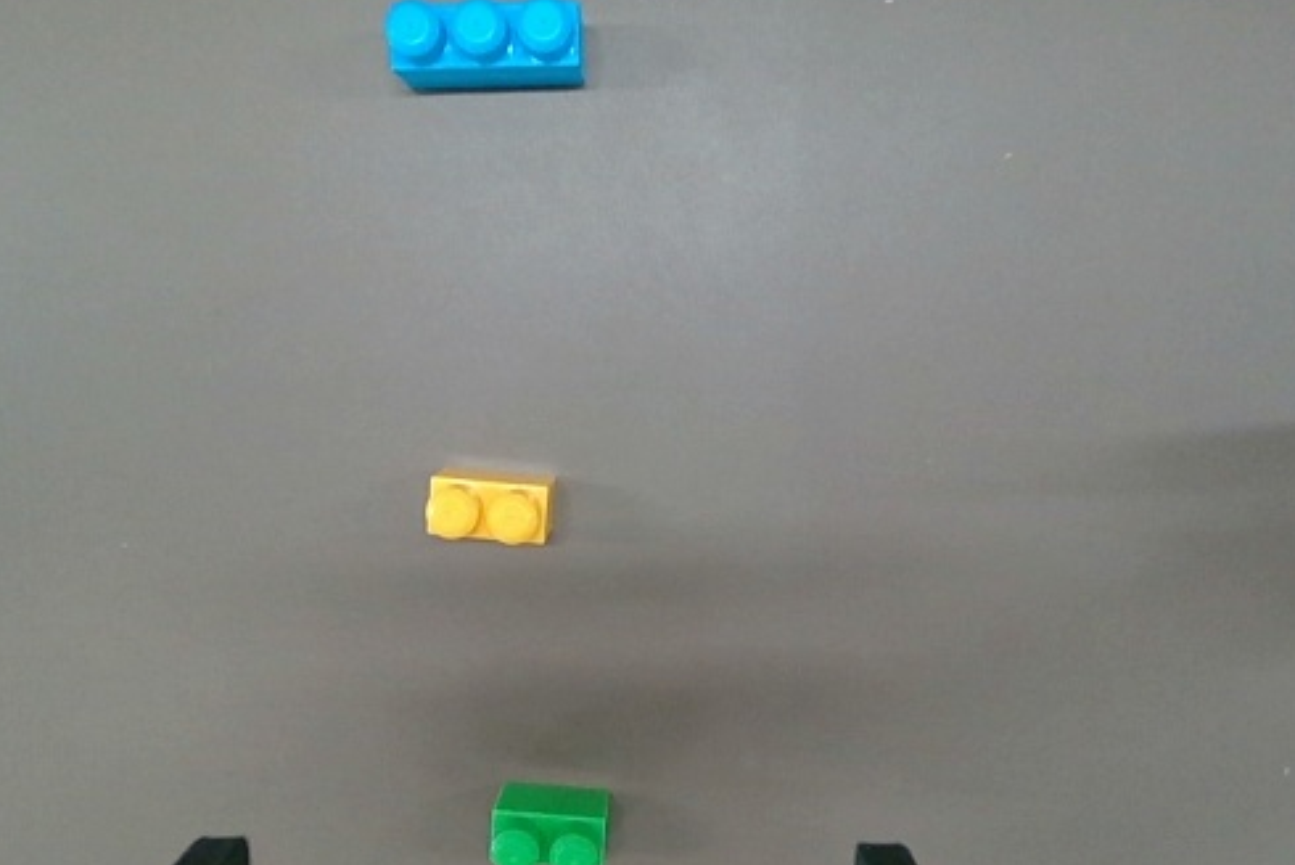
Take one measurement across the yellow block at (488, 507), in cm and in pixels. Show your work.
Physical span ≈ 6.3 cm
Opposite edges: (426, 503), (550, 512)
Span in pixels = √((550 - 426)² + (512 - 503)²) = 124 px
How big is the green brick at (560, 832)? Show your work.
Physical span ≈ 6.3 cm
Opposite edges: (491, 826), (607, 836)
Span in pixels = √((607 - 491)² + (836 - 826)²) = 116 px
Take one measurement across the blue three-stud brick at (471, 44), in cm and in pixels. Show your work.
Physical span ≈ 9.3 cm
Opposite edges: (390, 47), (580, 40)
Span in pixels = √((580 - 390)² + (47 - 40)²) = 190 px
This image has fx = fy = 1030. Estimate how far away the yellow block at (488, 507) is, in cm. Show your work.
Depth = focal length · physical span / span in pixels = 1030 · 6.3 / 124 = 52.3 cm
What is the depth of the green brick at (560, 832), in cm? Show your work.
Depth = focal length · physical span / span in pixels = 1030 · 6.3 / 116 = 55.9 cm
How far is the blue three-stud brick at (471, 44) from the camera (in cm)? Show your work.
Depth = focal length · physical span / span in pixels = 1030 · 9.3 / 190 = 50.4 cm
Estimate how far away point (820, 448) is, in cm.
56.3
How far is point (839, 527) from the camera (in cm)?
56.9
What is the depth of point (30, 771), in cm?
60.6
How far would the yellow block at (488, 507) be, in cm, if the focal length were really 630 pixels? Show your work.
Depth = focal length · physical span / span in pixels = 630 · 6.3 / 124 = 32.0 cm
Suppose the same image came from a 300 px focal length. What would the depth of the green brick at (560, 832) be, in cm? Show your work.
Depth = focal length · physical span / span in pixels = 300 · 6.3 / 116 = 16.3 cm
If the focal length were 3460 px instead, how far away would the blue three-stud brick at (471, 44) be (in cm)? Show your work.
Depth = focal length · physical span / span in pixels = 3460 · 9.3 / 190 = 169.4 cm
